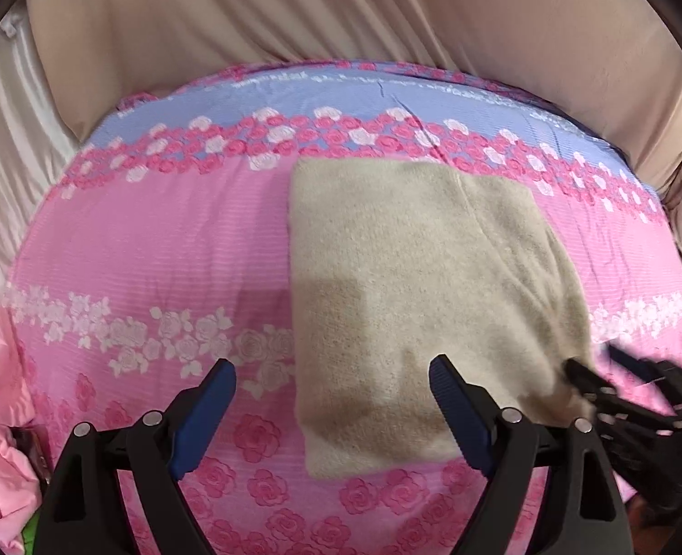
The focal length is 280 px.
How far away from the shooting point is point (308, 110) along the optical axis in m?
0.377

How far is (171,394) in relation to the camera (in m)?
0.194

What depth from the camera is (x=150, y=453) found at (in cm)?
5.2

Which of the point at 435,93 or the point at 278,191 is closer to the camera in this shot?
the point at 278,191

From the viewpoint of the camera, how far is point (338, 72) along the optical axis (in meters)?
0.446

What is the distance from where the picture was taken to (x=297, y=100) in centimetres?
39.0

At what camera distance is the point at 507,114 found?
405 mm

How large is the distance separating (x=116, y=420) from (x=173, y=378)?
0.084m

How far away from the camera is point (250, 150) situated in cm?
34.0

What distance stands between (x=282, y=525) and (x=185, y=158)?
17.46 inches

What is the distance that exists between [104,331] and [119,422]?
98 mm

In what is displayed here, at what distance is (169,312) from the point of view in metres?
0.229

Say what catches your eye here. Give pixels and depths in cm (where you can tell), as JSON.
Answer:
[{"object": "beige fuzzy knit garment", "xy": [423, 282]}, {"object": "pink flowered bedspread", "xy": [148, 239], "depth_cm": 26.7}]

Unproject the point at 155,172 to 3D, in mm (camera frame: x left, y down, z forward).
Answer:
(269, -156, 327)

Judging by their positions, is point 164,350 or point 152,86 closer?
point 164,350

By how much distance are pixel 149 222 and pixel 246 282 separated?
0.165 metres

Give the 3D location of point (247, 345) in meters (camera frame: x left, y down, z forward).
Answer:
(0.077, 0.056, 0.220)
